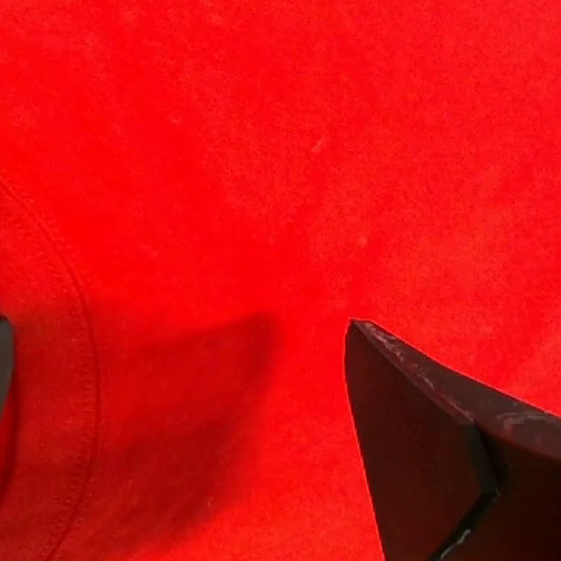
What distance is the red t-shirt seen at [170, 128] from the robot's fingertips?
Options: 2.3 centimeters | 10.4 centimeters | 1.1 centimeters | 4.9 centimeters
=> 4.9 centimeters
